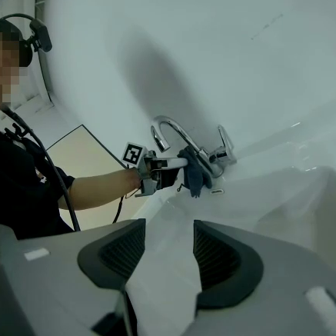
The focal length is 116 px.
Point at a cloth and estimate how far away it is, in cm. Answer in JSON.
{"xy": [194, 171], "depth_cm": 31.9}
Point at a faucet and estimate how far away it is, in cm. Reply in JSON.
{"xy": [184, 135], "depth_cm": 34.1}
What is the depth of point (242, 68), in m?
0.20
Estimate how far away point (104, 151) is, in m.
1.06
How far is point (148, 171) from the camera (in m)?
0.32
